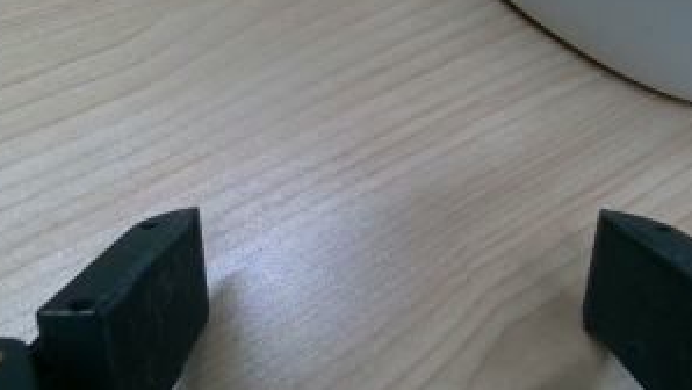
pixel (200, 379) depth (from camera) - 3.7 inches
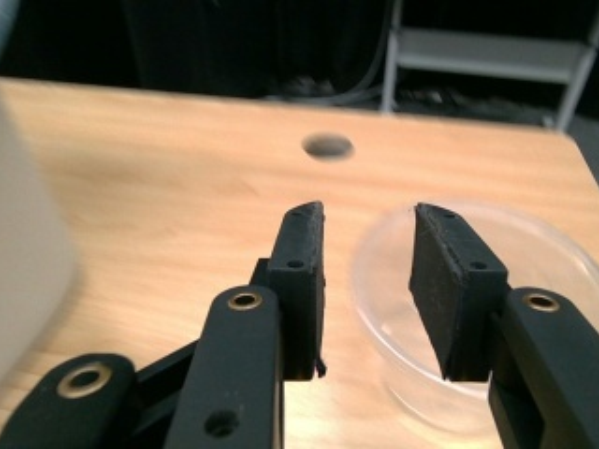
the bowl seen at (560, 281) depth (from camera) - 7.3 inches
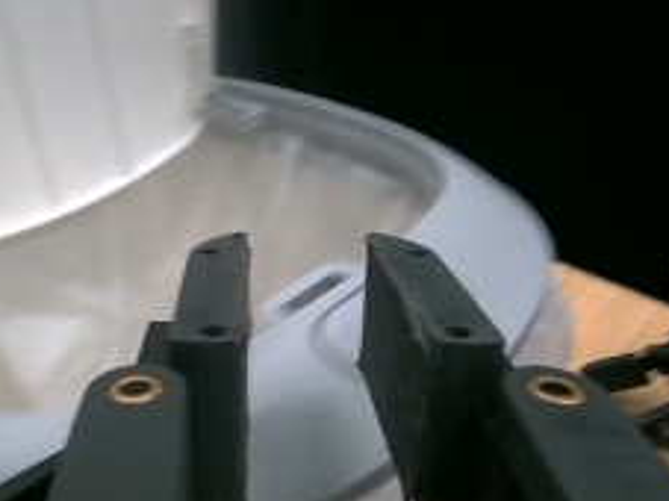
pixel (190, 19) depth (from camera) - 10.1 inches
